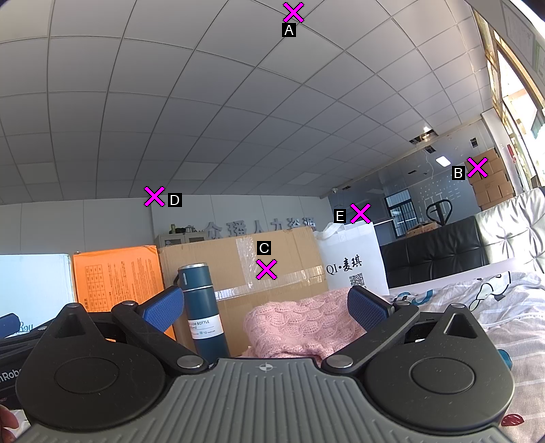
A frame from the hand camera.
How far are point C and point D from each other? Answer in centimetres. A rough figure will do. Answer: About 385 cm, straight-line.
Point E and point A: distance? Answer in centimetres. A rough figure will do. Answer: Looks like 544 cm.
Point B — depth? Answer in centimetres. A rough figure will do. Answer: The depth is 253 cm.
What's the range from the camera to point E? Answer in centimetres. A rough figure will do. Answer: Roughly 616 cm.
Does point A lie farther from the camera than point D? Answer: No
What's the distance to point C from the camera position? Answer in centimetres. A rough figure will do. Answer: The depth is 60 cm.
